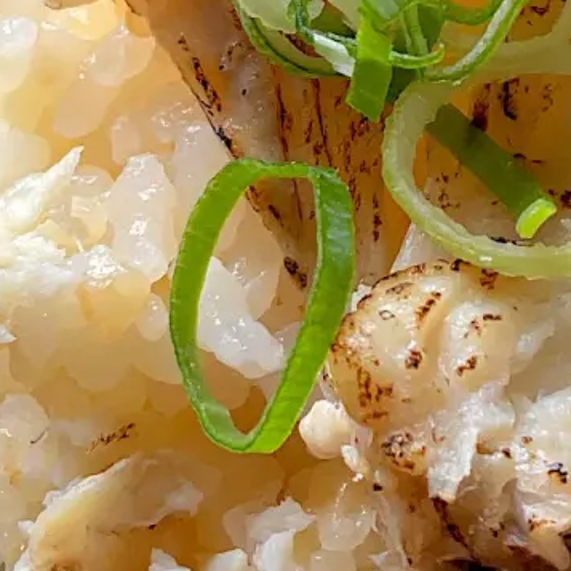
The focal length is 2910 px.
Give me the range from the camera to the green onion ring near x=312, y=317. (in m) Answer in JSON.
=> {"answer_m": 0.21}
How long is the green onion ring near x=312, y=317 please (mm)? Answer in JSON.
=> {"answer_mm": 21}
